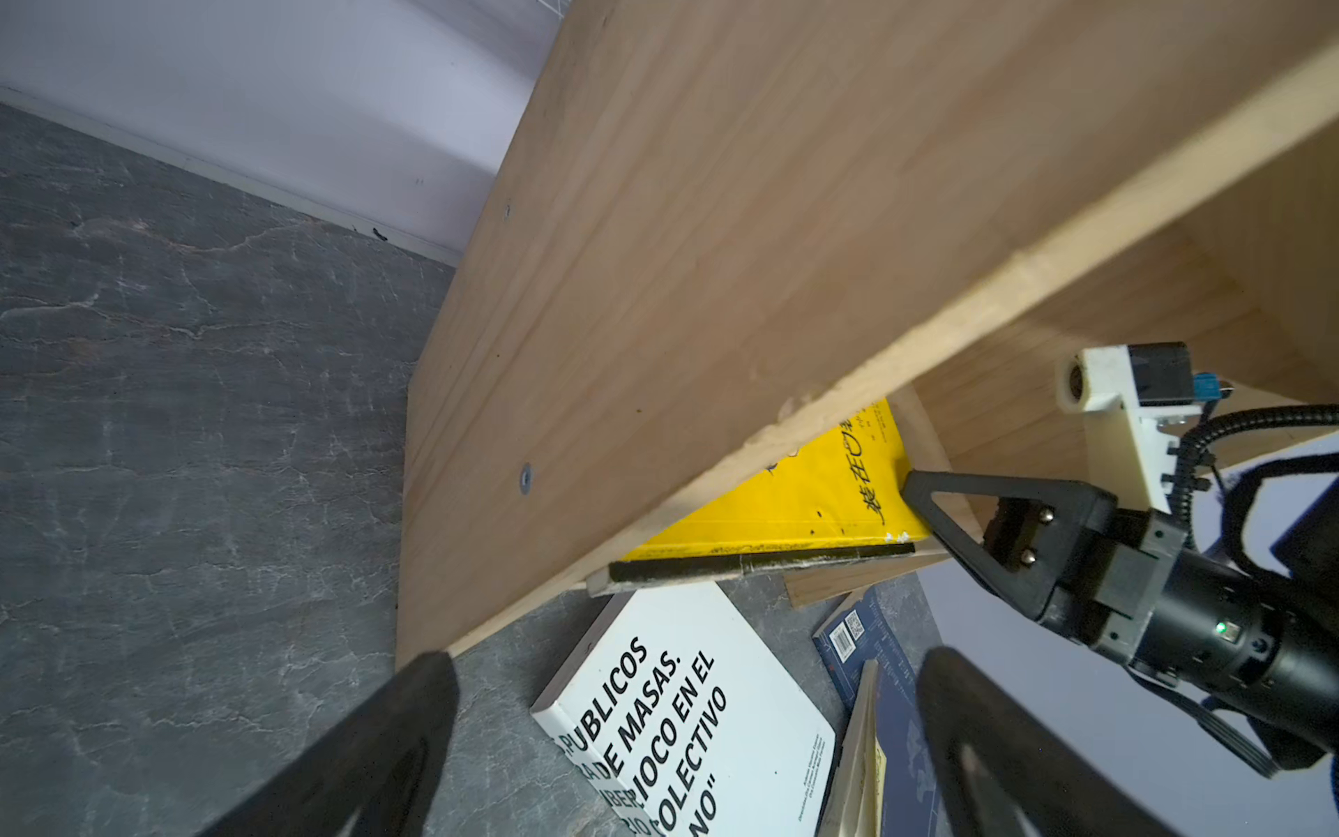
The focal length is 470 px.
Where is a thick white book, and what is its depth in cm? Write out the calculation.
Pixel: (671, 707)
Endpoints: (609, 803), (778, 662)
Apparent span = √((778 − 609)² + (803 − 662)²) = 220 px
Actual span ≈ 16.8 cm
Depth = focal length × actual span ÷ apparent span = 470 × 16.8 ÷ 220 = 35.9 cm
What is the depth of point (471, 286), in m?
0.26
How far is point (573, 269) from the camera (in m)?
0.16
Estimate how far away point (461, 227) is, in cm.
45.8
